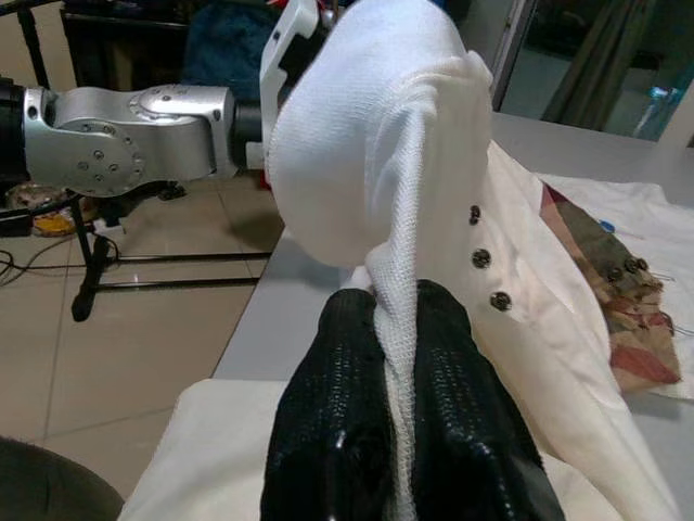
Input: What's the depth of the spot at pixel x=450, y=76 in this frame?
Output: 4.2 inches
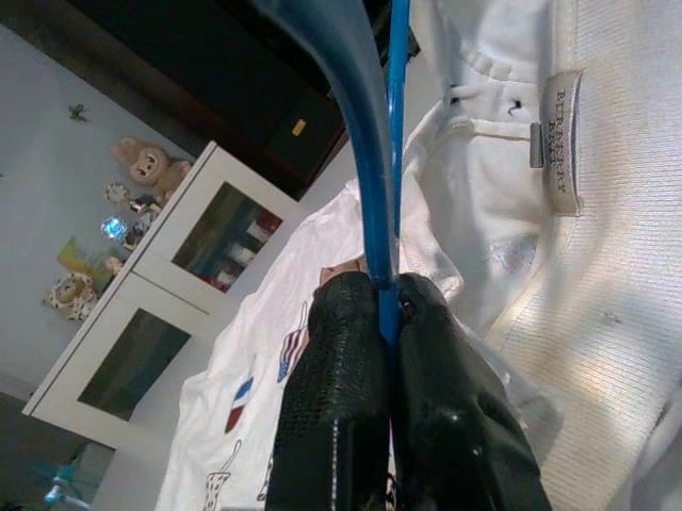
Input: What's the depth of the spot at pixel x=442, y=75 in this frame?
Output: 7.0 inches
